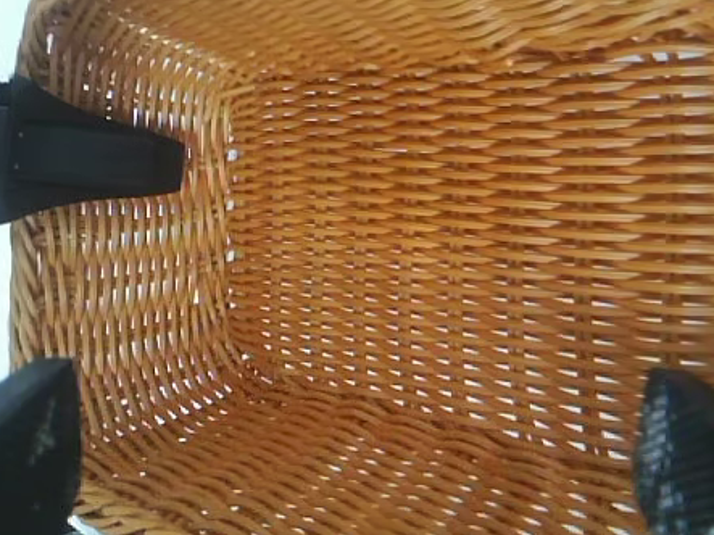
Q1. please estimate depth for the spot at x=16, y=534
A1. 104 mm

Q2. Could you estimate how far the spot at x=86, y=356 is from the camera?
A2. 312 mm

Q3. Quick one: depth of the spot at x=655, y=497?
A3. 118 mm

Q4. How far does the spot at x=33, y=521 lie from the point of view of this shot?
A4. 109 mm

